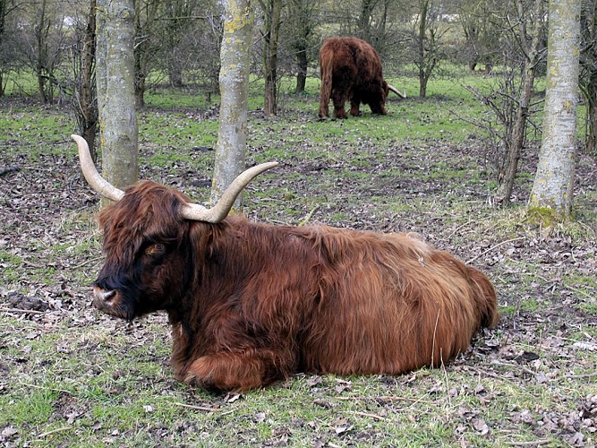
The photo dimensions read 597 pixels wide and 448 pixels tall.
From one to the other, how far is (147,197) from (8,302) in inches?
103

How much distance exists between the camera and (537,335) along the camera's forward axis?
559 centimetres

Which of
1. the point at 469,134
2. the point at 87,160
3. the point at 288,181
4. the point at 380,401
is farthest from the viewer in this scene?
the point at 469,134

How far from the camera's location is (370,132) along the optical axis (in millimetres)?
17219

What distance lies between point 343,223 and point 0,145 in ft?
28.5

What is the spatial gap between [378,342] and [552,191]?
4478 mm

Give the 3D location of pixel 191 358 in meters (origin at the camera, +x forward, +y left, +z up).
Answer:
(4.82, 0.75, -0.95)

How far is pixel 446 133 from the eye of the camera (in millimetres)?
16922

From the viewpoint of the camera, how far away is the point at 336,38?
20.2 meters

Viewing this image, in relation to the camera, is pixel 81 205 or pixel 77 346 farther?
pixel 81 205

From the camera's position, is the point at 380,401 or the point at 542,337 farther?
the point at 542,337

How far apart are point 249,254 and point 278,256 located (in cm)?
21

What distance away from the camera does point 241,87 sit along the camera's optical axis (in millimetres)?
8086

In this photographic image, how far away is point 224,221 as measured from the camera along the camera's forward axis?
4902mm

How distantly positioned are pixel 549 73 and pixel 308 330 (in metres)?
5.25

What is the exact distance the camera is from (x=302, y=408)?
4.36m

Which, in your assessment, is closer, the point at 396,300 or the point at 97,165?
the point at 396,300

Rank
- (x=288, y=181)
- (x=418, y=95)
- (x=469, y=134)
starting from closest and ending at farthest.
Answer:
(x=288, y=181) < (x=469, y=134) < (x=418, y=95)

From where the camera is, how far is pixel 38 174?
11781mm

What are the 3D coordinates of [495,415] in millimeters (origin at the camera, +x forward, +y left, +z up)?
(4176, -1197, -1162)

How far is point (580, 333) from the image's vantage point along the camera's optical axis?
5.57m

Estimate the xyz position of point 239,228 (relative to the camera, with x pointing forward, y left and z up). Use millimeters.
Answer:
(5047, 434, -36)

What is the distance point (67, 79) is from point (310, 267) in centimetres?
724
